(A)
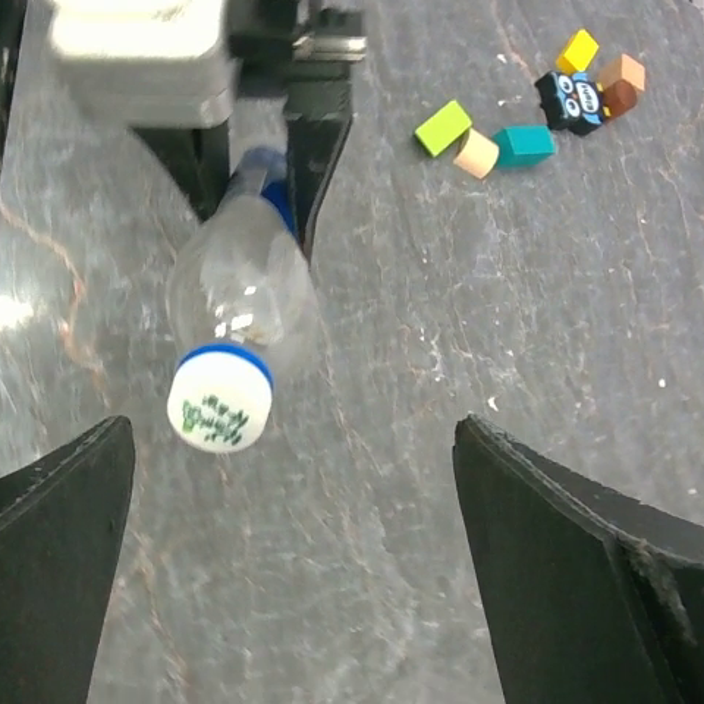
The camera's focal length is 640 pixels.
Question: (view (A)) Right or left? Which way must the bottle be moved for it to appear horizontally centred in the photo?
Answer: right

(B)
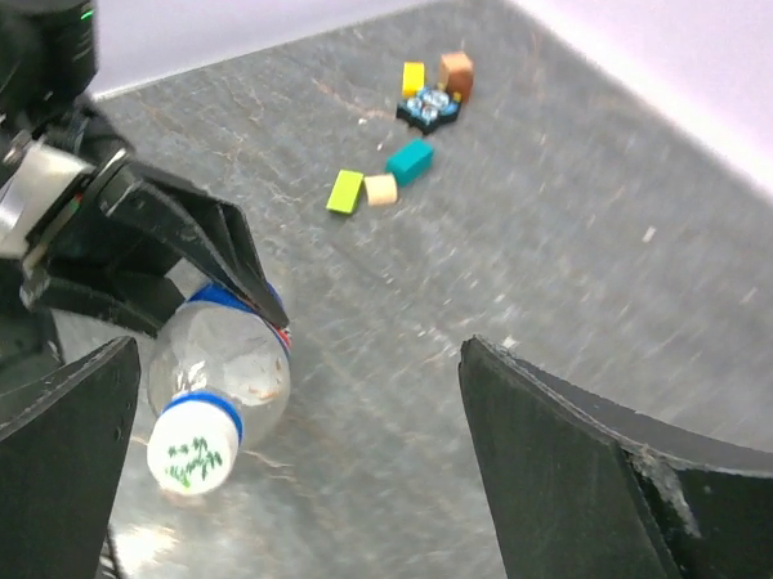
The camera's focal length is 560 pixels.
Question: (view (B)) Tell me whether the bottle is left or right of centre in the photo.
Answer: left

